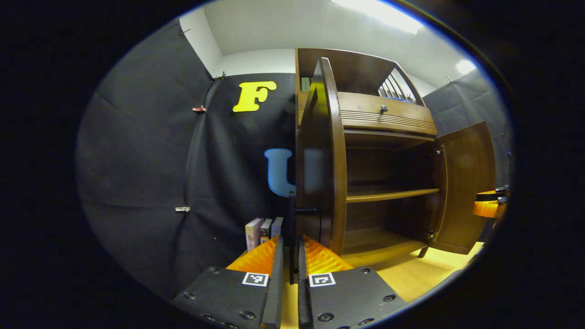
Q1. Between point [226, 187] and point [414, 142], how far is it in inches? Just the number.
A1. 39.3

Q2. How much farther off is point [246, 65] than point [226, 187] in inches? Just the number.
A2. 8.1

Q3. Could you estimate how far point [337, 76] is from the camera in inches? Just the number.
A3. 28.2

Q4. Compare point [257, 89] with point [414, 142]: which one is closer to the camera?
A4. point [414, 142]

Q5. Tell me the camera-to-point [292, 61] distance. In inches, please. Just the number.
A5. 40.6

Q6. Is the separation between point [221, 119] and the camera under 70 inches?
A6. yep

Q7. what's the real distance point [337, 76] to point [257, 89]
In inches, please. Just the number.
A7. 22.9

